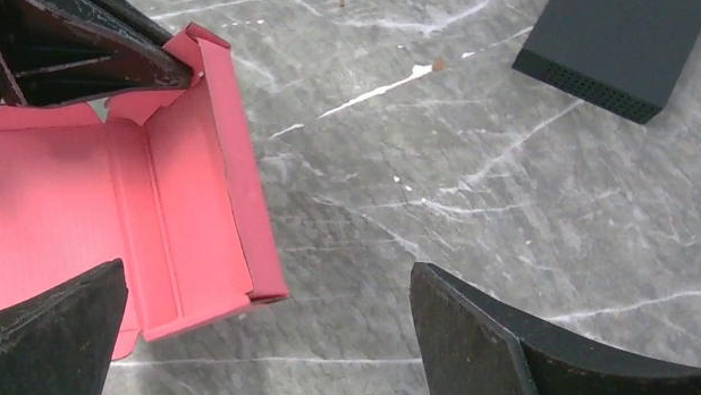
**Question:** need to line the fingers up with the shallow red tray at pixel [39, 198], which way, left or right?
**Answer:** Left.

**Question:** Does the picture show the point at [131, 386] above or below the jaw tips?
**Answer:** Below.

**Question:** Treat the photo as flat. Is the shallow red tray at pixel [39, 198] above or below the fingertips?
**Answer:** Above.

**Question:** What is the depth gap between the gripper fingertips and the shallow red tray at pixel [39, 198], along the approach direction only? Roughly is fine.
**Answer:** Approx. 3 in.

